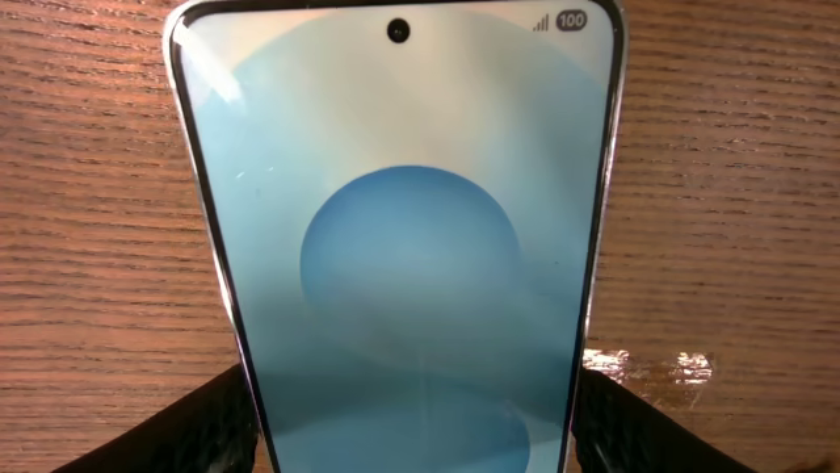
end effector lateral offset to the phone @ [400, 124]: 2 mm to the left
the phone @ [400, 124] vertical offset from gripper line, end-effector frame: 59 mm up
